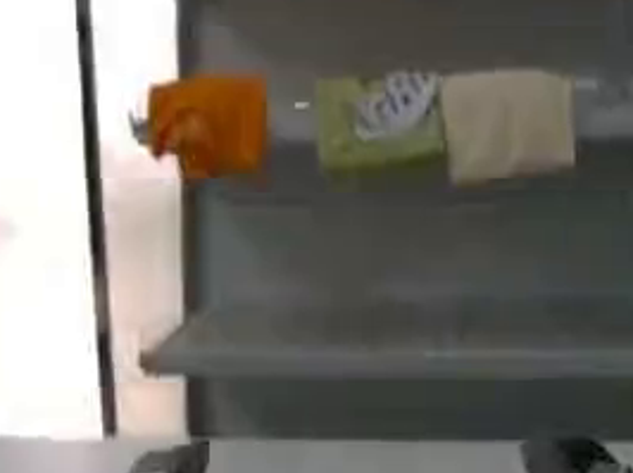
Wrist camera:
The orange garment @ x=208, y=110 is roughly 18 cm across.
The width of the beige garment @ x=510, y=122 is 18 cm.
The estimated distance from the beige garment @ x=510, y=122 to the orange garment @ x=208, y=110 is 45 cm.
